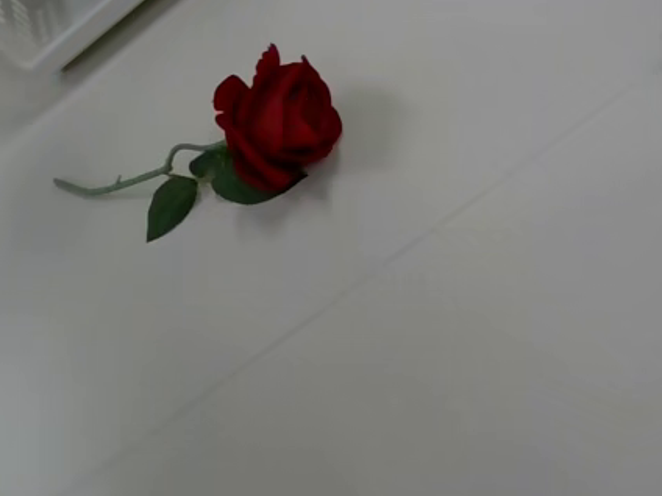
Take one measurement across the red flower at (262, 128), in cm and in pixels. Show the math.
Physical span ≈ 7.6 cm
Edge pixels: (229, 154), (323, 83)
Span in the image = √((323 - 229)² + (154 - 83)²) = 118 px
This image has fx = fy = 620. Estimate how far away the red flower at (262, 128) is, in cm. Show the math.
Distance = focal length × physical span / span in the image = 620 × 7.6 / 118 = 39.9 cm
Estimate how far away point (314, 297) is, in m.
0.369
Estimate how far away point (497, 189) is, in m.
0.345
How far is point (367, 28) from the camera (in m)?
0.466
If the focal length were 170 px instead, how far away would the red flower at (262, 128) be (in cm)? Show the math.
Distance = focal length × physical span / span in the image = 170 × 7.6 / 118 = 10.9 cm
